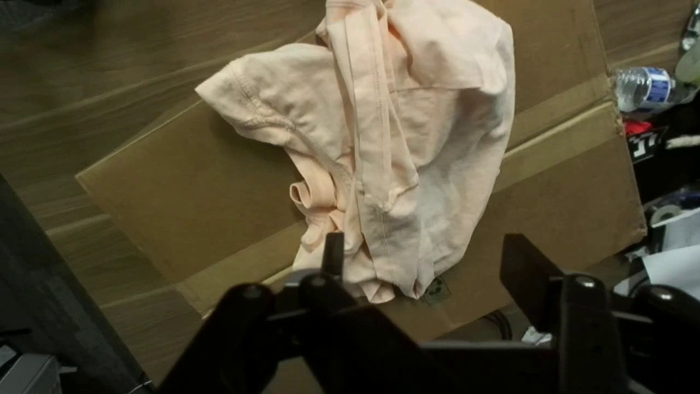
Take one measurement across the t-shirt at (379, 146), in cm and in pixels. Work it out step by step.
Physical size: about 20.9 cm
Opposite edges: (290, 195), (515, 74)
Size in pixels = sqrt((515 - 290)^2 + (195 - 74)^2) = 255 px
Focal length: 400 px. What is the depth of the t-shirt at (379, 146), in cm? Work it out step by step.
Depth = focal length * physical size / size in pixels = 400 * 20.9 / 255 = 32.8 cm
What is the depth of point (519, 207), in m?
0.407
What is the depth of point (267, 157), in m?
0.359
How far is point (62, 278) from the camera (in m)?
1.527
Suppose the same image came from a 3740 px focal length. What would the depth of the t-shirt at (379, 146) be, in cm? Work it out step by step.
Depth = focal length * physical size / size in pixels = 3740 * 20.9 / 255 = 306.5 cm
